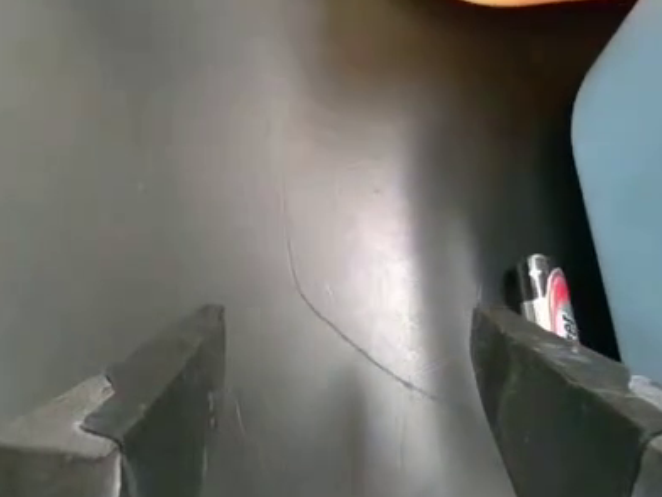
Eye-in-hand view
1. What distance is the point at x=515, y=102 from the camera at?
195 mm
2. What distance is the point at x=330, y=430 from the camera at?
158 mm
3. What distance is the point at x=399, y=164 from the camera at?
184 mm
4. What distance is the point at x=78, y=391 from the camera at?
69 mm
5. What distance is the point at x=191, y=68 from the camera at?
184 mm
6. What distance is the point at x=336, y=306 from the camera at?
169 mm
